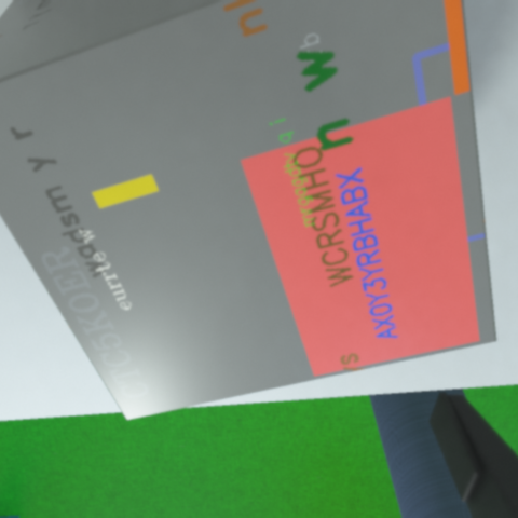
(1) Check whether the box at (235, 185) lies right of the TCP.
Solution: Yes
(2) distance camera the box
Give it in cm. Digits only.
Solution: 17.3
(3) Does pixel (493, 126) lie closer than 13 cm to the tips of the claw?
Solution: No
